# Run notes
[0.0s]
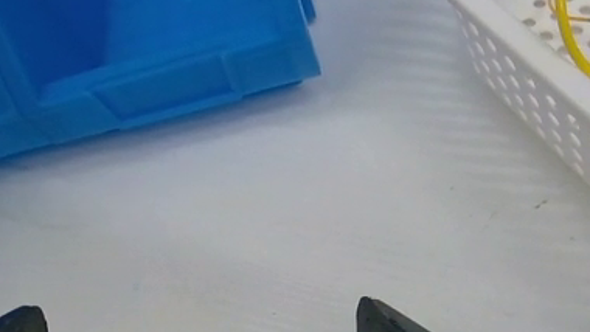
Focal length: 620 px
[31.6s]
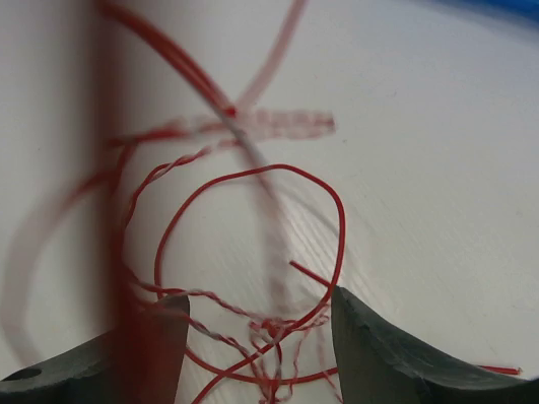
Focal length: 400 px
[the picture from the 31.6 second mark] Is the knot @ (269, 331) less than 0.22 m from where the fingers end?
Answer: Yes
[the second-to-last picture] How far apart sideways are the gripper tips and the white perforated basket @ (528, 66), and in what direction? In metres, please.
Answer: 0.103 m right.
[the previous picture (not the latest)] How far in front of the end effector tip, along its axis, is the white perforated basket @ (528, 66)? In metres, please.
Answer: 0.083 m forward.
